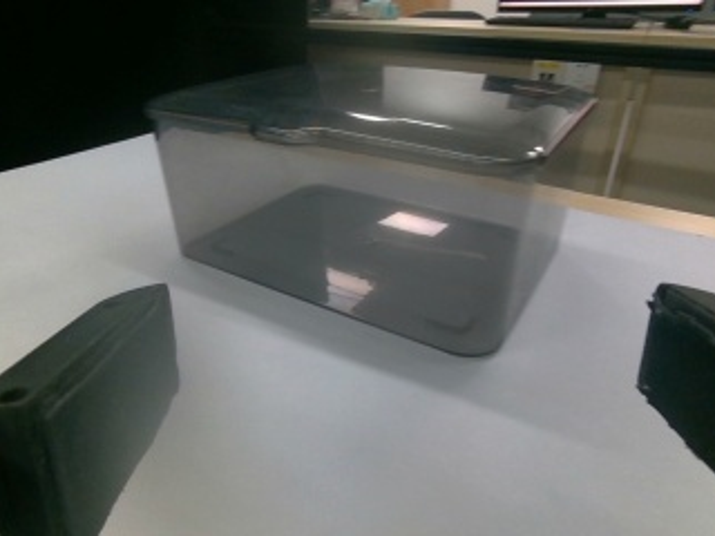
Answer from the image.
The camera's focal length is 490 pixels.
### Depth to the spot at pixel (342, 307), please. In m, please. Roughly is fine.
0.26 m

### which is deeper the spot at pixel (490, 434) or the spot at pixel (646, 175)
the spot at pixel (646, 175)

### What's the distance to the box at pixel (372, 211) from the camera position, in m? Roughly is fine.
0.23 m

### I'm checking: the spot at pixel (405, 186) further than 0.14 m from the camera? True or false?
true

